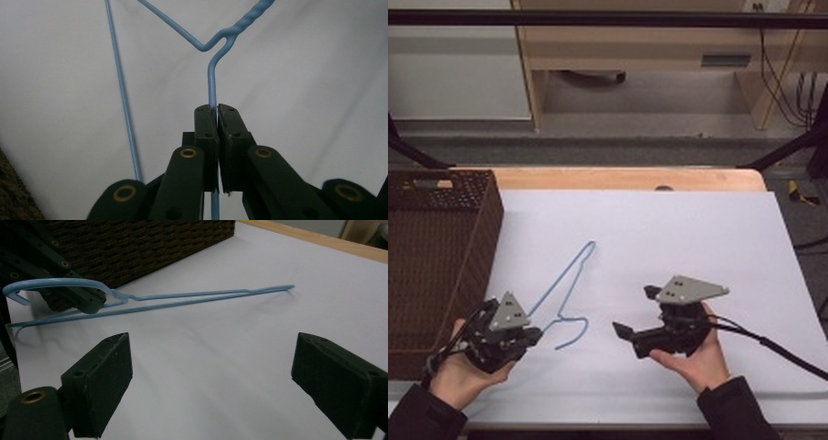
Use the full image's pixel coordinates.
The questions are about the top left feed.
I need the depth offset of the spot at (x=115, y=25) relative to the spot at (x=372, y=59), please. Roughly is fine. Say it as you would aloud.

Four centimetres

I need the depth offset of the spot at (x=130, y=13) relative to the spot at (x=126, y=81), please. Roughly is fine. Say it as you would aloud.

Three centimetres

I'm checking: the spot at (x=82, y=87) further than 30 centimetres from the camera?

No

